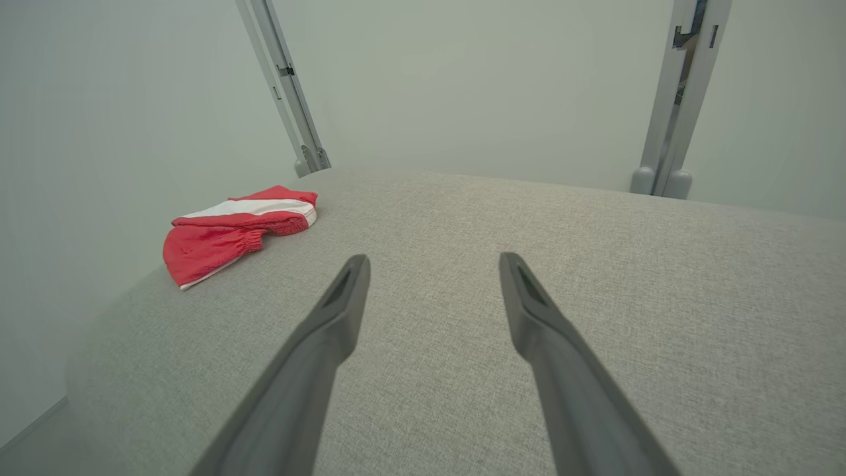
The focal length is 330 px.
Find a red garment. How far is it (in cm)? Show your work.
Pixel: (215, 233)
Opposite edges: (165, 261), (304, 191)
Apparent size = √((304 - 165)² + (261 - 191)²) = 156 px
Actual size ≈ 19.9 cm
Distance from the camera = focal length · actual size / apparent size = 330 · 19.9 / 156 = 42.1 cm
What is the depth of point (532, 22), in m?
0.650
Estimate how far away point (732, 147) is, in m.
0.598
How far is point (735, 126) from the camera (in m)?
0.579
